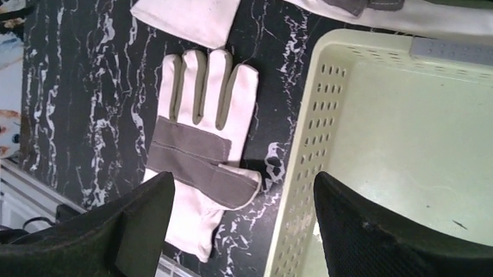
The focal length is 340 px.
<question>From the camera's view, to sweep the glove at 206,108 away from the gripper, do you sweep to the right?</question>
<answer>no</answer>
<question>If the basket at 414,121 were pushed directly toward the centre of the photo, which way would it move in the image, left or right?</question>
<answer>left</answer>
<question>To drag the basket at 414,121 toward the centre of the photo, which way should it be pulled, left or right?</question>
<answer>left</answer>
